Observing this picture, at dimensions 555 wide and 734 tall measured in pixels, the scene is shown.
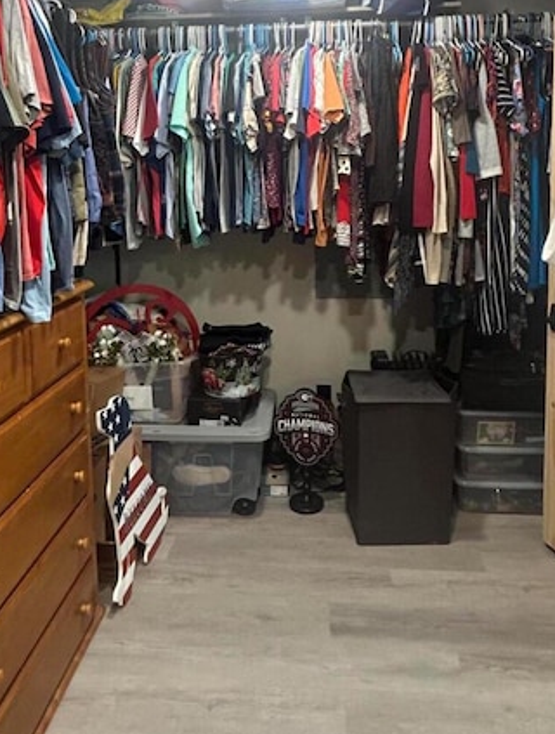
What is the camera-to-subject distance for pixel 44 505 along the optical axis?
1.61m

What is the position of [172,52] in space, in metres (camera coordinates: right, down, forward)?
(-0.44, -1.32, 2.31)

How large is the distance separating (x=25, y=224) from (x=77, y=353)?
1.59ft

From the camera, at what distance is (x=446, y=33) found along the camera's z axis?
230 centimetres

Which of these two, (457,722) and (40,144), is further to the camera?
(457,722)

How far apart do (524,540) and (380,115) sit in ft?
5.61

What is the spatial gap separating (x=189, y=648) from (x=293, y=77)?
6.36 ft

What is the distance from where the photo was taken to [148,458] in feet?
8.57

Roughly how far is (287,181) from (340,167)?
23cm

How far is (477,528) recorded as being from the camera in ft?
8.56

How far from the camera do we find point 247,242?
2.99 meters

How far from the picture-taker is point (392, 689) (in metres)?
1.86

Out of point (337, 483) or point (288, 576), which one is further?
point (337, 483)

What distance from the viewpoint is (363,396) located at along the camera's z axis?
2.43 metres

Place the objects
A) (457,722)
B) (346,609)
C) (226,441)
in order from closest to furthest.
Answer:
(457,722)
(346,609)
(226,441)

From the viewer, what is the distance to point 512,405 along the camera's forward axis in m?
2.64

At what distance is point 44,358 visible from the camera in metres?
1.53

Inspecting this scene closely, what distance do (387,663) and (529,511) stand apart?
1088 mm

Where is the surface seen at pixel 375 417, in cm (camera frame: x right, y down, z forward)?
(36, 16, 239)

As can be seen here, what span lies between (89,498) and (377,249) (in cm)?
147

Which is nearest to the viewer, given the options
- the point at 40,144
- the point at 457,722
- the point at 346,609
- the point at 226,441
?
the point at 40,144

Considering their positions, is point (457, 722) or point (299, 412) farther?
point (299, 412)

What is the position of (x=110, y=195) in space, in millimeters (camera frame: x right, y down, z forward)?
(-557, -576, 1925)
